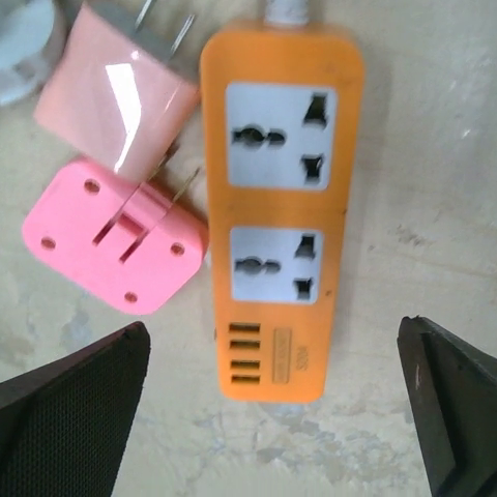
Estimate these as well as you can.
Direction check: does moving the pink adapter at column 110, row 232 to the power strip mean going left or right in the image?
A: left
B: right
B
Down or up: in the picture, where is the pink adapter compared with the power strip?
A: up
B: down
B
